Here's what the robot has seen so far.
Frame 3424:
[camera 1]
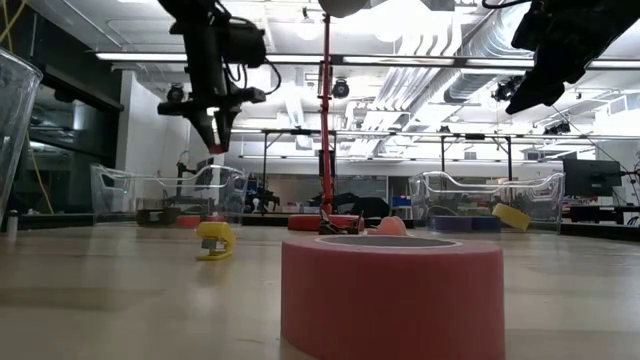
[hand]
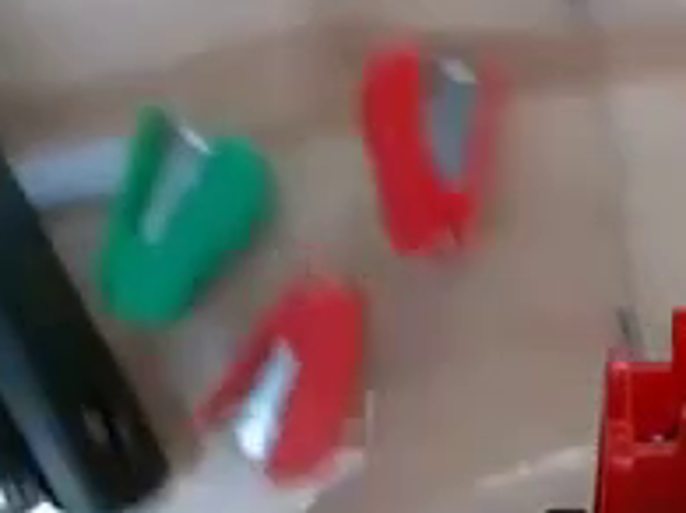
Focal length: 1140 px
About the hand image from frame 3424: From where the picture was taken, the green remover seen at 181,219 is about 0.22 m away.
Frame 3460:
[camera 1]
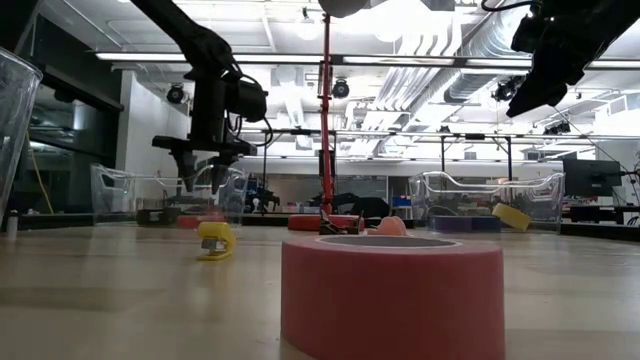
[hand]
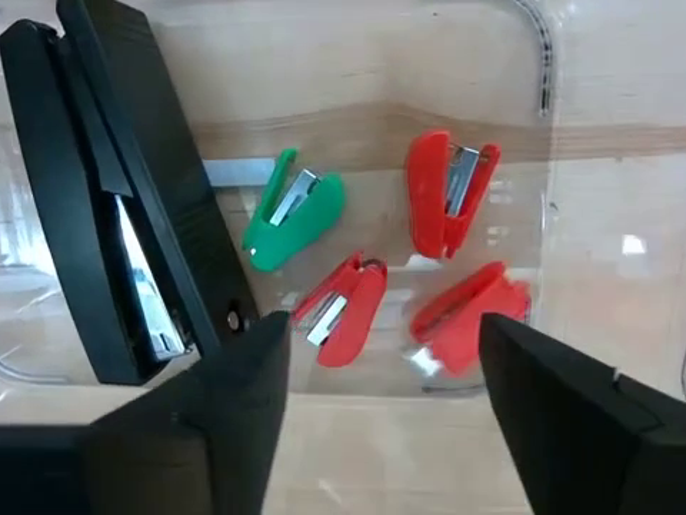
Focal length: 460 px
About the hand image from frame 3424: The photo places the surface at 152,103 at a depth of 0.24 m.
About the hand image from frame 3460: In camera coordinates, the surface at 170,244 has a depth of 0.14 m.
